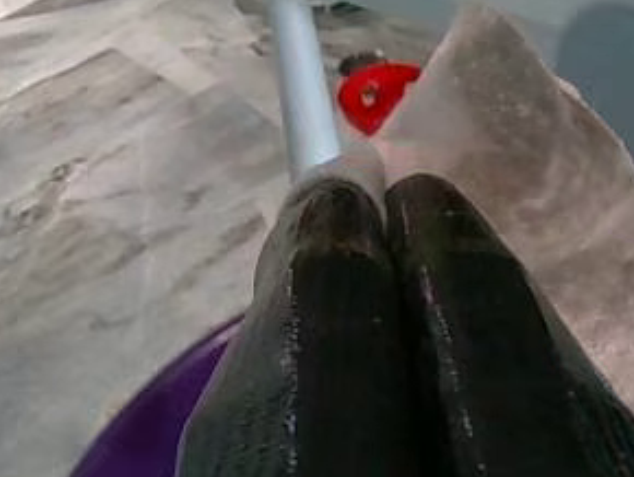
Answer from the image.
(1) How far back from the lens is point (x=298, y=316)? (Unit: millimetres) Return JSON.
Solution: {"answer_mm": 67}
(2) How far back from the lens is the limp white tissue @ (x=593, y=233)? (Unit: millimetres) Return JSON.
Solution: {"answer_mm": 112}
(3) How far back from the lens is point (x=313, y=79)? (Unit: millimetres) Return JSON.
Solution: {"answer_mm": 1066}
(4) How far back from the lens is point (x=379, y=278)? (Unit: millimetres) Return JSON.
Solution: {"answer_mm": 73}
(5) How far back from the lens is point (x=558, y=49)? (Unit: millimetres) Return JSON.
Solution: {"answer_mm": 424}
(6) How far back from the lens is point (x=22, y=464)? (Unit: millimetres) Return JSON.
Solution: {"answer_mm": 1075}
